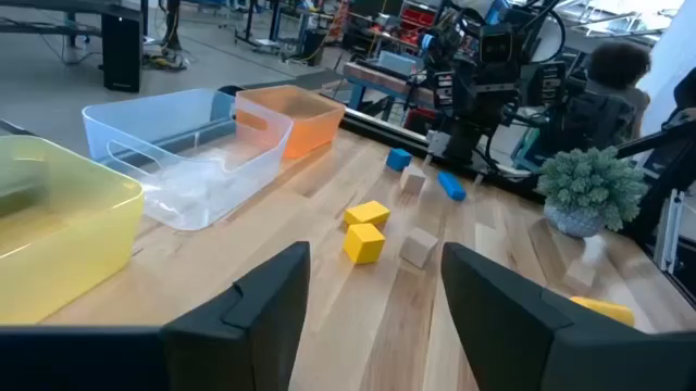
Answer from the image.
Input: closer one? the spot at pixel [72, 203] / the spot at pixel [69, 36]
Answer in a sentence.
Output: The spot at pixel [72, 203] is closer.
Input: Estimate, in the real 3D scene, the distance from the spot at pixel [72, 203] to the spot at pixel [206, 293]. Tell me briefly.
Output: Close to 14 centimetres.
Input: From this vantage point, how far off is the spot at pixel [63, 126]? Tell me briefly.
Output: Roughly 218 centimetres.
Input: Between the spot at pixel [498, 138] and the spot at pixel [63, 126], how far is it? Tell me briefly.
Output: 258 centimetres or so.
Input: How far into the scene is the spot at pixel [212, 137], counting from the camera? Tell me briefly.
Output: 52 centimetres from the camera.
